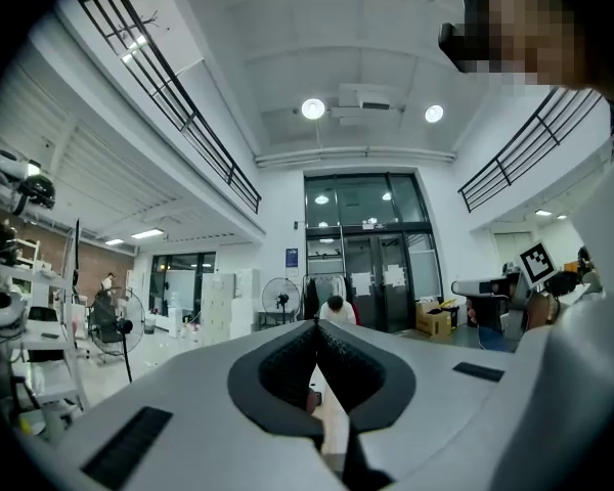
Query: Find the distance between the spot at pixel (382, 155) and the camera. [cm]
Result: 429.5 cm
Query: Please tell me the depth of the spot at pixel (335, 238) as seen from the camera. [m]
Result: 4.239 m
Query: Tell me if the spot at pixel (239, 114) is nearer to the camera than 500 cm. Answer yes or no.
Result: Yes
